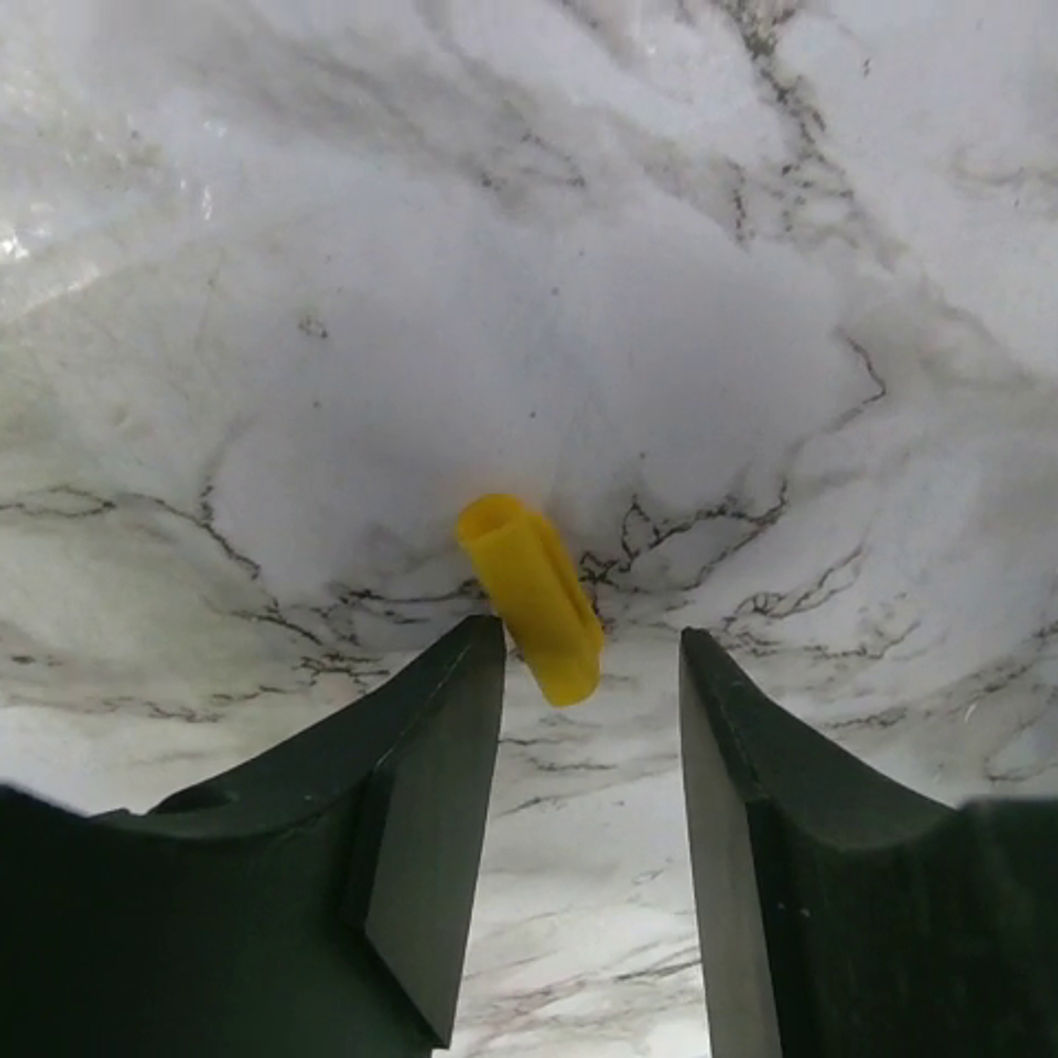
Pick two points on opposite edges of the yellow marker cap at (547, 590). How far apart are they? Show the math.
Physical size: about 1.5 cm
Endpoints: (500, 616), (576, 575)
Apparent size = sqrt((576 - 500)^2 + (616 - 575)^2) = 86 px
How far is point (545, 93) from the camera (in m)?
0.11
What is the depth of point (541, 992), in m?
0.23
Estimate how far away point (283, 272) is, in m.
0.11
